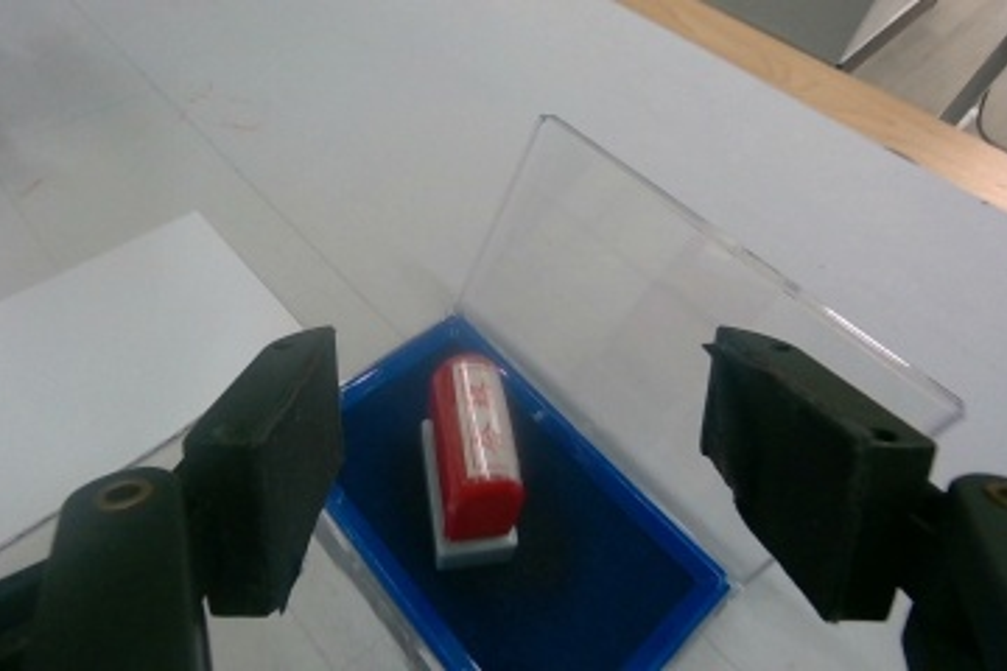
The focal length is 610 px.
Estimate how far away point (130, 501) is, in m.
0.066
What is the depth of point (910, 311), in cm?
27.8
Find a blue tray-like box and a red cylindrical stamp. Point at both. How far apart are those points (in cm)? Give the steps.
Blue tray-like box: at (608, 588), depth: about 18.3 cm
Red cylindrical stamp: at (468, 401), depth: about 15.8 cm
Offset in the image plane: about 7.3 cm
Depth offset = 18.3 - 15.8 = 2.5 cm
Total distance = sqrt(offset in the image plane^2 + depth offset^2) = sqrt(7.3^2 + 2.5^2) = 7.7 cm
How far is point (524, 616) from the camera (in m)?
0.177
